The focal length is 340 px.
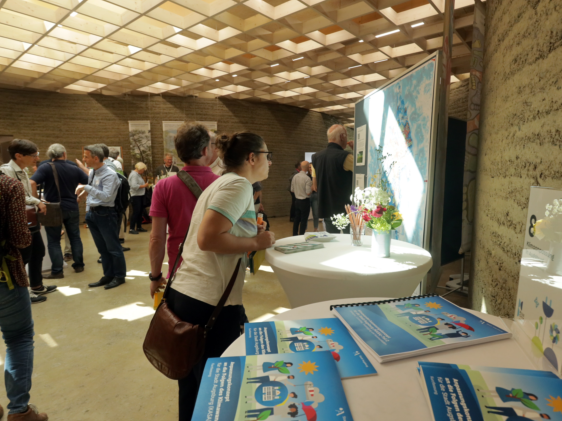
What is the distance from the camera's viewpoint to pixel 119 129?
947cm

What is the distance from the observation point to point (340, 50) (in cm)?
587

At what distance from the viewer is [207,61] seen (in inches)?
260

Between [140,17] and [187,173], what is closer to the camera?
[187,173]

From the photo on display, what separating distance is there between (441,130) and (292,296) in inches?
59.3

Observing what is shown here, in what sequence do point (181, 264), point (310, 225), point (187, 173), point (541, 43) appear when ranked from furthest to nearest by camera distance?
1. point (310, 225)
2. point (187, 173)
3. point (181, 264)
4. point (541, 43)

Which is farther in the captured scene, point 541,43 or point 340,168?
point 340,168

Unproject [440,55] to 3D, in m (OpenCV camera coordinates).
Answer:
(1.03, -0.99, 2.15)

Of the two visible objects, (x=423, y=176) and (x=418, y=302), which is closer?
(x=418, y=302)

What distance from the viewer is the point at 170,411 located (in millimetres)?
2078

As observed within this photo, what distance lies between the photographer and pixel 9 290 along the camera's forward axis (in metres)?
1.79

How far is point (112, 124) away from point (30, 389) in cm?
855

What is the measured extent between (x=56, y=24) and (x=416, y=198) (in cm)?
532

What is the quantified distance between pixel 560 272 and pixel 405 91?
2.32 m

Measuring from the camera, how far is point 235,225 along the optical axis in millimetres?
1467

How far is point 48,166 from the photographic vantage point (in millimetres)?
4315

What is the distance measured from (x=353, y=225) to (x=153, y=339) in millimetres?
1240

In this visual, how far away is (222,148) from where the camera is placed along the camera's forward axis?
5.41 ft

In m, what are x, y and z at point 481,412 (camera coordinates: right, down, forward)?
(0.30, 0.30, 0.50)

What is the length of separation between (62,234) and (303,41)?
17.2 feet

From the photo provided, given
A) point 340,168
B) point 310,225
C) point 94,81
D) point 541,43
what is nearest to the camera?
point 541,43

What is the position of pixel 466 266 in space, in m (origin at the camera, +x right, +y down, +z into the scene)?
(2.68, 0.81, 4.81)

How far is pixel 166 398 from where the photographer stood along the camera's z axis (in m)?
2.19
